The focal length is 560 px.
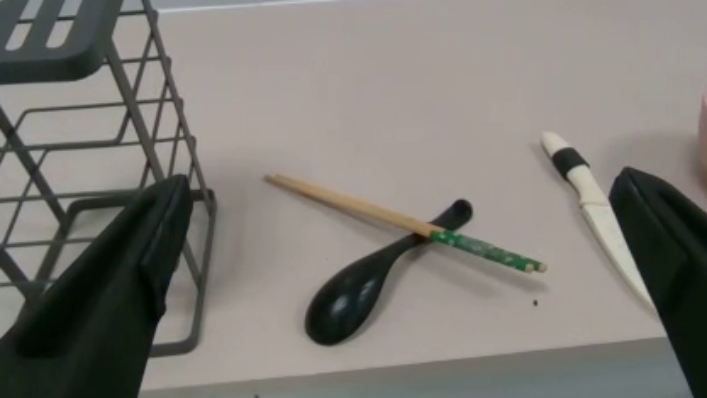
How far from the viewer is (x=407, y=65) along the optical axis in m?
0.640

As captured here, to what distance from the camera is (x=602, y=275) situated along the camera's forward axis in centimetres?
38.1

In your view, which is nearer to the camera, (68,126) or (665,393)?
(665,393)

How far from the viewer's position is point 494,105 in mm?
562

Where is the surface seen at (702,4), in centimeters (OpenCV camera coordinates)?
(47.8, -26.7, 76.0)

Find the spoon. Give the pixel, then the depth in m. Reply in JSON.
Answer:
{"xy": [368, 276], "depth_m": 0.355}

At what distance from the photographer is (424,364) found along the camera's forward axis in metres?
0.334

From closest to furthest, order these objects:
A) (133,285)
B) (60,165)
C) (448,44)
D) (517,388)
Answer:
1. (133,285)
2. (517,388)
3. (60,165)
4. (448,44)

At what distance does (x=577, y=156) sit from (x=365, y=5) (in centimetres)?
43.1

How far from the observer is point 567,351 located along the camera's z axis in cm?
33.8

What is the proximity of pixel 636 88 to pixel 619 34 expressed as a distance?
144 millimetres

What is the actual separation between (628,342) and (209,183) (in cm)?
34.2

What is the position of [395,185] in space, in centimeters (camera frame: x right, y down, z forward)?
(3.5, -1.2, 46.7)

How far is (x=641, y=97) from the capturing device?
568 millimetres

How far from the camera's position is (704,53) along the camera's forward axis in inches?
25.31

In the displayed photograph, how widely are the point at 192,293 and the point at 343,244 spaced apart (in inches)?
4.42

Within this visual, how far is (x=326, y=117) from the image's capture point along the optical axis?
555 millimetres

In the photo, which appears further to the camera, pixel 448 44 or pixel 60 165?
pixel 448 44

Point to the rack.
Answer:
[11,97]
